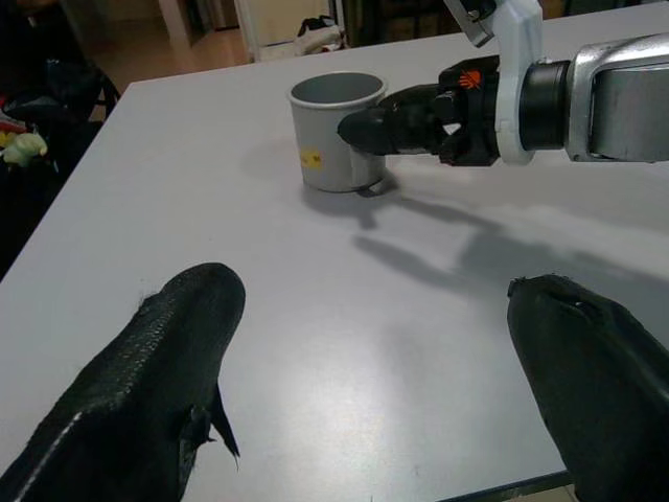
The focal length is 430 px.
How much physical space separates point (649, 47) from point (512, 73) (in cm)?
5.9

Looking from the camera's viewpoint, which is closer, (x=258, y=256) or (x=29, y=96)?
(x=258, y=256)

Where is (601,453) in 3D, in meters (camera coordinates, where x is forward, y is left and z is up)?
(0.070, -0.043, -0.033)

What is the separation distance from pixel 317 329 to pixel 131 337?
0.19 meters

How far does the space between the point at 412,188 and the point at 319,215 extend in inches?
3.29

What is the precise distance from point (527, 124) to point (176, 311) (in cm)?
22.4

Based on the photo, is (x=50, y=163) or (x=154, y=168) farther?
(x=50, y=163)

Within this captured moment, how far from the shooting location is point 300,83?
0.36 meters

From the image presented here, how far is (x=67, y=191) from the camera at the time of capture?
413 mm

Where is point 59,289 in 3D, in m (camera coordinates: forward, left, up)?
(0.299, 0.198, -0.025)

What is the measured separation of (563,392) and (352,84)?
34.3cm

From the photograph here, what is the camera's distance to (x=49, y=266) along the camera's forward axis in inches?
12.67

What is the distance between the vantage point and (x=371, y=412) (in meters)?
0.21

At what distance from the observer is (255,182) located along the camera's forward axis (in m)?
0.39

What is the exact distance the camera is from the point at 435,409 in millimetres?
208

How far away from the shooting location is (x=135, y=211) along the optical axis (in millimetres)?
370

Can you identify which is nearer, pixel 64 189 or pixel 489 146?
pixel 489 146

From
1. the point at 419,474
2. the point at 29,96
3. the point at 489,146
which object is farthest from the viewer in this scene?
the point at 29,96

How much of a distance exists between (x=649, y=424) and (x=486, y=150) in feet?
0.71

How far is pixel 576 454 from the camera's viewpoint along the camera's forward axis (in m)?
0.07

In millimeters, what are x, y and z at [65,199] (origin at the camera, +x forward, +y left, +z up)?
(402, 261, 52)

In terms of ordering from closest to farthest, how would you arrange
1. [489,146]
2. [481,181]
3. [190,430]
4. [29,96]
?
[190,430] → [489,146] → [481,181] → [29,96]

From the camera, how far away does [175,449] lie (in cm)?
6.8
